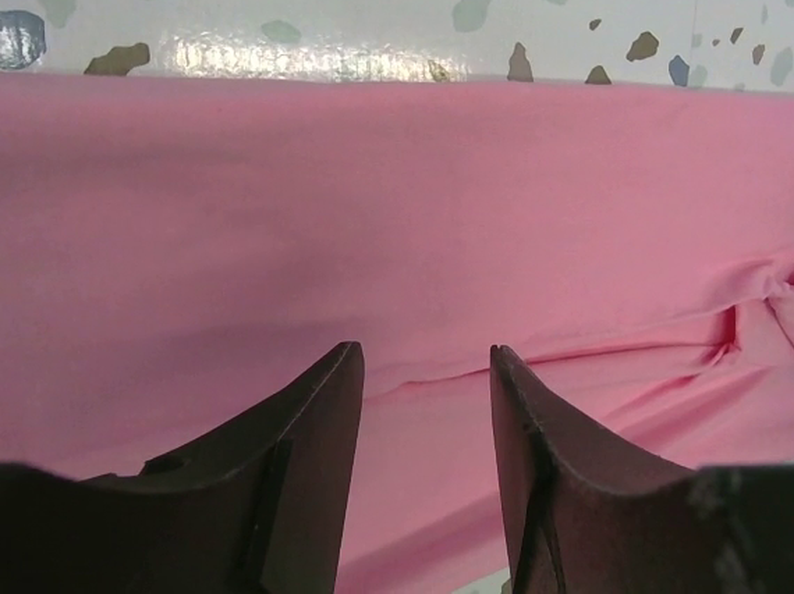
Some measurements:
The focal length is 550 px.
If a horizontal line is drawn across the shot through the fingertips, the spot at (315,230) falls above it.
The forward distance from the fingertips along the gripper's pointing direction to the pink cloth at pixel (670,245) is 10.4 centimetres.
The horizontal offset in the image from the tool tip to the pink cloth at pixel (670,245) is 11.5 centimetres to the right.
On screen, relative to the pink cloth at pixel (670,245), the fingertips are lower.
